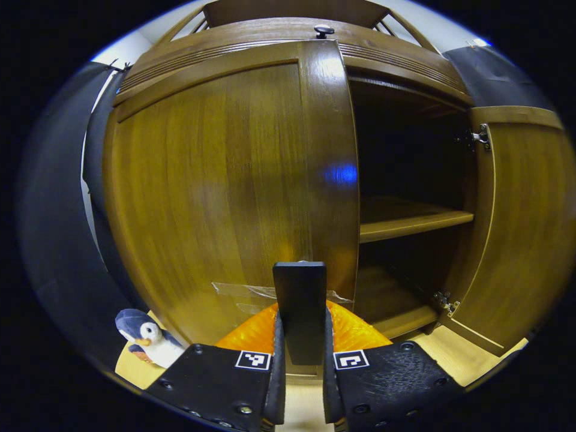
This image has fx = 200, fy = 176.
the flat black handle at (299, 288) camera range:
10.6 centimeters
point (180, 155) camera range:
11.5 centimeters
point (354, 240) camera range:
13.5 centimeters
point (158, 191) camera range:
12.4 centimeters
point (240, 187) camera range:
12.2 centimeters
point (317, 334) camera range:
10.6 centimeters
